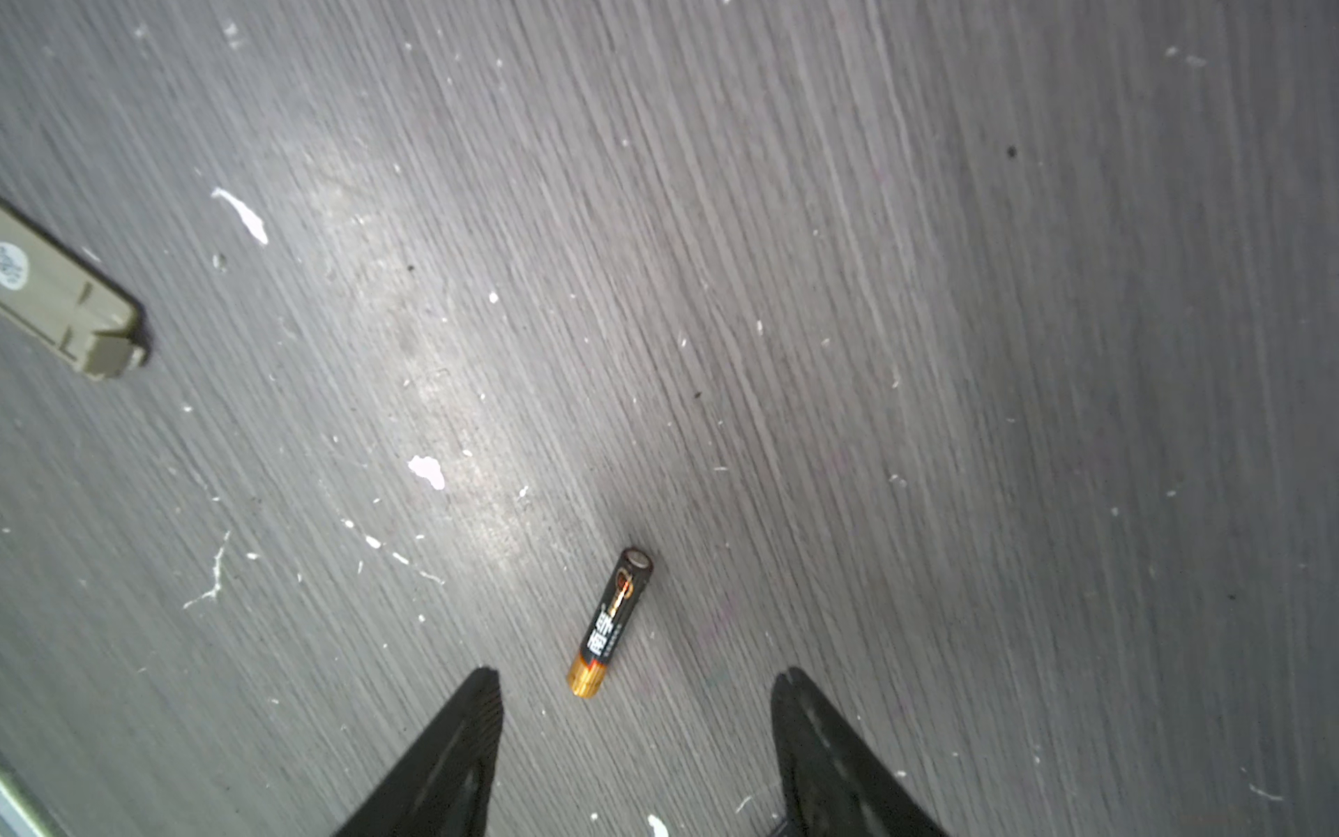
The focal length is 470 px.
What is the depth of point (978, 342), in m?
0.119
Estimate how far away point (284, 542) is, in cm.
14.1
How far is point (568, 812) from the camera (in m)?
0.160
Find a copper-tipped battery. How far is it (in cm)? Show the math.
Position in the image: (630, 577)
Edges: (576, 694), (641, 551)
Span in pixels = sqrt((641 - 576)^2 + (694 - 551)^2) = 157 px
Real span: about 4.4 cm
Distance = focal length * real span / span in pixels = 470 * 4.4 / 157 = 13.2 cm
